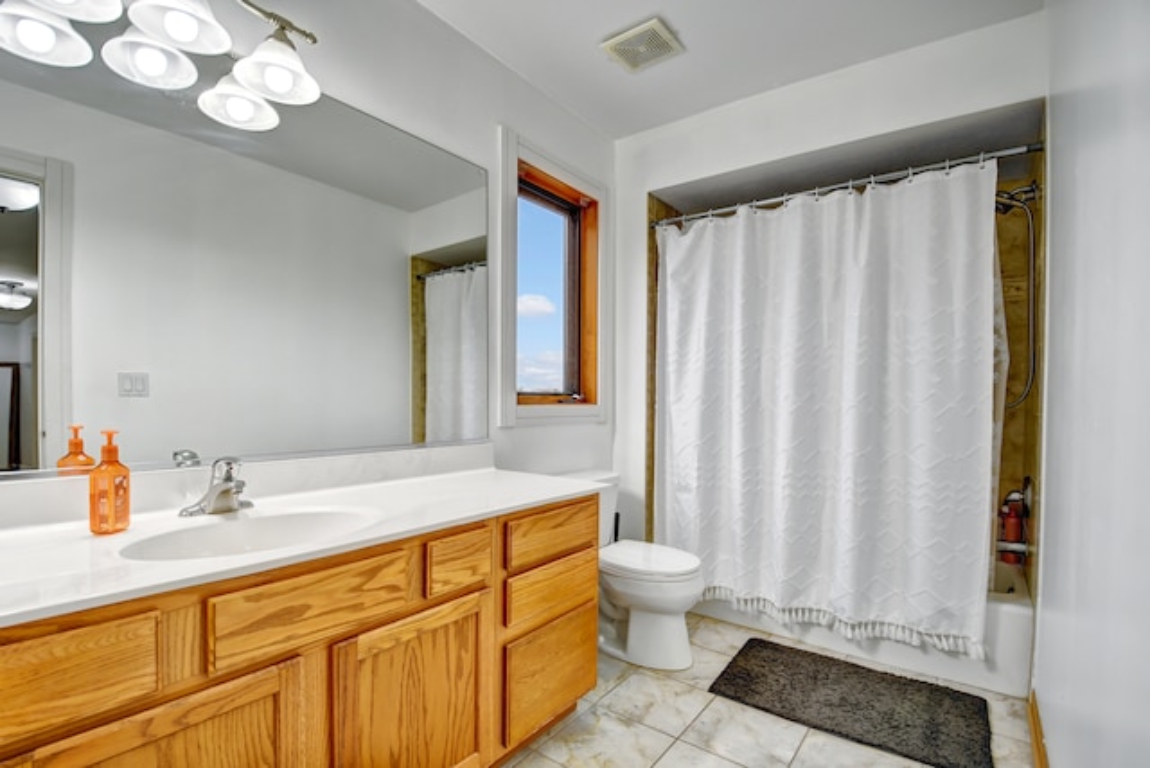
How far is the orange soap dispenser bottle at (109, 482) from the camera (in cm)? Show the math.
Opposite edges: (109, 429), (109, 535)
Actual size ≈ 22.0 cm
Size in the image = 535 - 429 = 106 px
Focal length ≈ 570 px
Distance = focal length × actual size / size in the image = 570 × 22.0 / 106 = 118.3 cm
